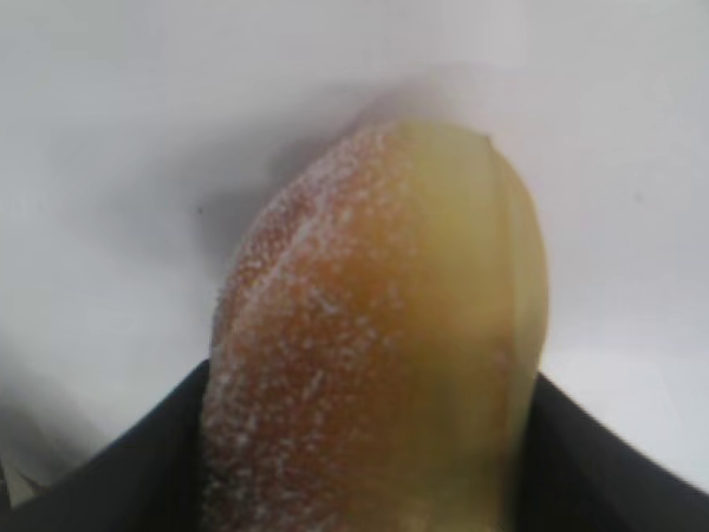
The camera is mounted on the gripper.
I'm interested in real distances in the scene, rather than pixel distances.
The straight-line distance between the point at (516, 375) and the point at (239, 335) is 0.04 meters.
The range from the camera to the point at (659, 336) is 0.14 meters.
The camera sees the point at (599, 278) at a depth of 0.14 meters.
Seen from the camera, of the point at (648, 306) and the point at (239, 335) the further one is the point at (648, 306).
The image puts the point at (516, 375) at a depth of 0.09 meters.
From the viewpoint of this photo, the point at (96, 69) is 0.11 meters away.
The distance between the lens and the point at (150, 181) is 0.13 meters.
